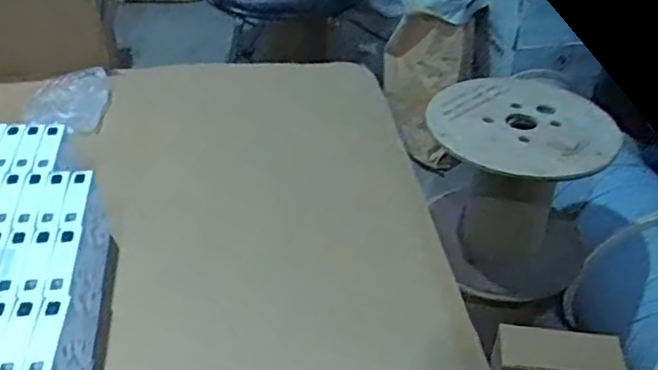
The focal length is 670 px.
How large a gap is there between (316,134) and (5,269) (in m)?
0.674

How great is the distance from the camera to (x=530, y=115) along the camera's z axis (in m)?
1.250

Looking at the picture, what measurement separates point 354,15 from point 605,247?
140.0cm

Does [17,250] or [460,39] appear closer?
[17,250]

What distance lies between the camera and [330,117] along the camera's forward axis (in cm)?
113.1

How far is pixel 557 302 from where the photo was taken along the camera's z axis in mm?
1341

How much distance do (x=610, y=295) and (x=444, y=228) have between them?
37.3 cm

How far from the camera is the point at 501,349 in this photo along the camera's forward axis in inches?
46.07

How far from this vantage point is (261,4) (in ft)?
6.793

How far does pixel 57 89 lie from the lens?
902 mm

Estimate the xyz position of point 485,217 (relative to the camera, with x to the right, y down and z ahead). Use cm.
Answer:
(30.8, 6.5, 131.3)

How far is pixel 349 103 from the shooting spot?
1100mm

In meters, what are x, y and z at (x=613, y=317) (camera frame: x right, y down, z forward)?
(0.582, 0.272, 1.363)

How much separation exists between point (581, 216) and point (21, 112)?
1077 millimetres

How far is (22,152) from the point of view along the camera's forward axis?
0.693 metres

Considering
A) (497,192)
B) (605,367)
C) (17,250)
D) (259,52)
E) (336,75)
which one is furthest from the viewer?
(259,52)

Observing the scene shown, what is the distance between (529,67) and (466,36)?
19.7cm

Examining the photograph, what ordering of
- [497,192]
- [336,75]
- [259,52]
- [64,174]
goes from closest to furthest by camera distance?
[64,174], [336,75], [497,192], [259,52]

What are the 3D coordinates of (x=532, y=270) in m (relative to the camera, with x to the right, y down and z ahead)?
(0.406, 0.170, 1.327)

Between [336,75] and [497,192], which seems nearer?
[336,75]

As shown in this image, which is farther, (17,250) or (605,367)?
(605,367)

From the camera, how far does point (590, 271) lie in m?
1.340

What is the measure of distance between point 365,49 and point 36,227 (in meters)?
2.326
